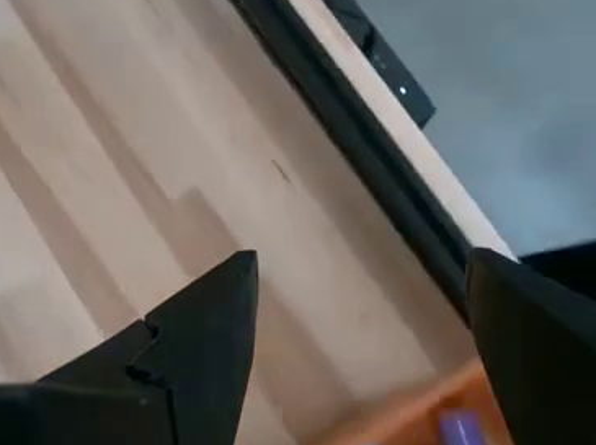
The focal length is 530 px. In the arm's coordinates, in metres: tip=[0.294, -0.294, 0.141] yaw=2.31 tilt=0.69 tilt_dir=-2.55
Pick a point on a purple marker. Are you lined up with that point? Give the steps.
Purple marker: at (459, 422)
Where the gripper would land, going straight down: (303, 319)
Error right in the image ≈ 0.067 m
Error up in the image ≈ -0.045 m
Image right, in the arm's axes = (cos(yaw), sin(yaw)) = (cos(2.31), sin(2.31)) = (-0.674, 0.739)
Image up, in the arm's axes = (-sin(yaw), cos(yaw)) = (-0.739, -0.674)
Move = error right * image right + error up * image up = 0.067 * (-0.674, 0.739) + (-0.045) * (-0.739, -0.674) = (-0.012, 0.080) m
New position = tip + move = (0.294, -0.294) + (-0.012, 0.080) = (0.282, -0.214) m
Distance to move = sqrt((-0.012)^2 + 0.080^2) = 0.081 m
Lined up (within 0.02 m)? 0.081 >= 0.02, so no
